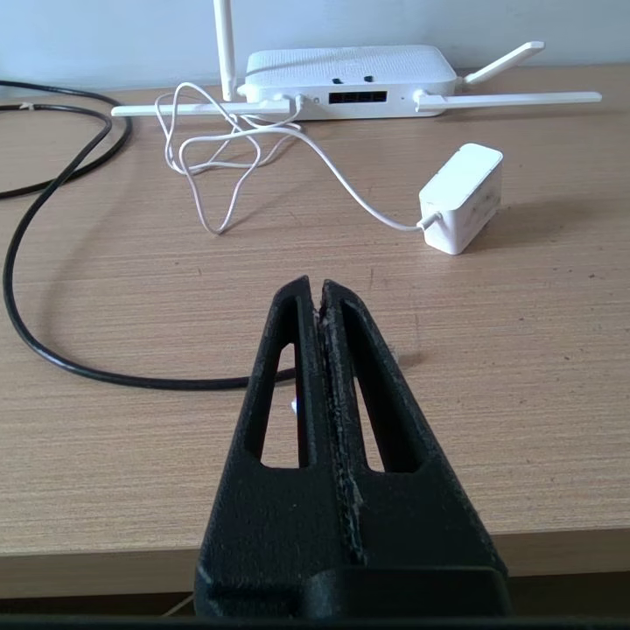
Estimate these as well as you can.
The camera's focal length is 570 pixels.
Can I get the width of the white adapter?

Around 0.072 m, I'd say.

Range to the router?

I'd say 0.574 m.

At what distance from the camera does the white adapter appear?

About 0.352 m from the camera.

